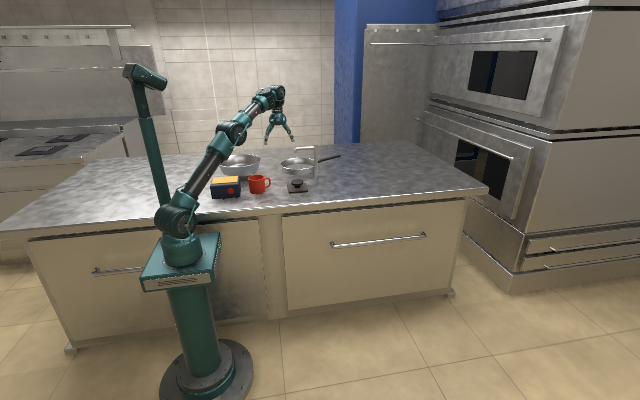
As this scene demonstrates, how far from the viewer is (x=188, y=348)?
1506 mm

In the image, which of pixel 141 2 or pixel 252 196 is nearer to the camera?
pixel 252 196

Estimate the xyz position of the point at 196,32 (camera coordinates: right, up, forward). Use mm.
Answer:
(-1565, 2122, 4037)

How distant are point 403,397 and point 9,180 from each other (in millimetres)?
3136

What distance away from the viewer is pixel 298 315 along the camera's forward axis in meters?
2.068

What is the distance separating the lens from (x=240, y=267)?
1.812 meters

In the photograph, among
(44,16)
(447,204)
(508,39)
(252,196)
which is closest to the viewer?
(252,196)

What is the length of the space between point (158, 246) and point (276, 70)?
11.621 feet

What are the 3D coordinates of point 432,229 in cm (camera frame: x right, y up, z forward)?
(68.8, -18.0, 194.9)

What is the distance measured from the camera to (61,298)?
168.9 centimetres

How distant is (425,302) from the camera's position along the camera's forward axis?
7.356 ft

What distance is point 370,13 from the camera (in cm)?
273.0

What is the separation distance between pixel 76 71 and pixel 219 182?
10.445 feet

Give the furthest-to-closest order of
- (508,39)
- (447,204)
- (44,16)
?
(44,16) > (508,39) > (447,204)

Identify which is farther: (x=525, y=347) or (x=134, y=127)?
(x=134, y=127)

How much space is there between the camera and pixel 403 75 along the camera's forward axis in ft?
9.777

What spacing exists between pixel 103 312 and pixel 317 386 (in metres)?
1.247

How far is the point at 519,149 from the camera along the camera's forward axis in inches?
80.01

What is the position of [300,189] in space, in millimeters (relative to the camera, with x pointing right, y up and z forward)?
(-109, 58, 1774)

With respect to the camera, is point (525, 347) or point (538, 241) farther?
point (538, 241)

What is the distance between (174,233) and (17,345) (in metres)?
1.650

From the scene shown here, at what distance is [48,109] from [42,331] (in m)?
2.829

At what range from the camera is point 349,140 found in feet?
10.744
